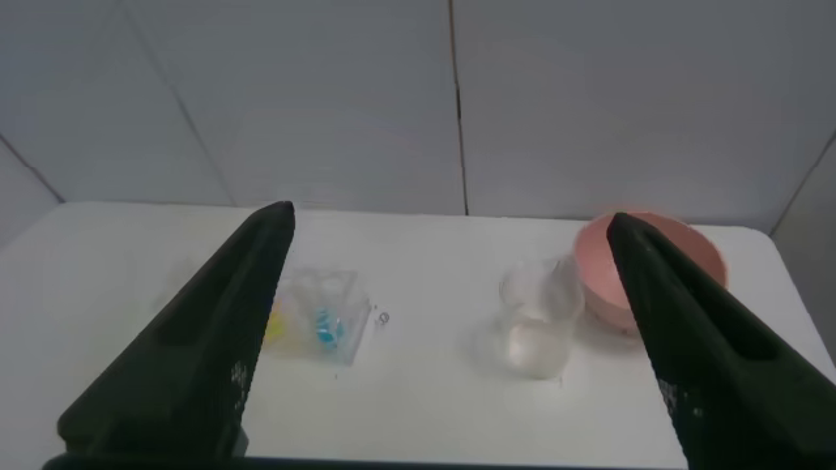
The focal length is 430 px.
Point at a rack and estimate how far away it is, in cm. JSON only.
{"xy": [321, 313], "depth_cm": 46.4}
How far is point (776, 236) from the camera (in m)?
0.551
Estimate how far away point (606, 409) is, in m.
0.413
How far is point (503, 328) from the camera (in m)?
0.470
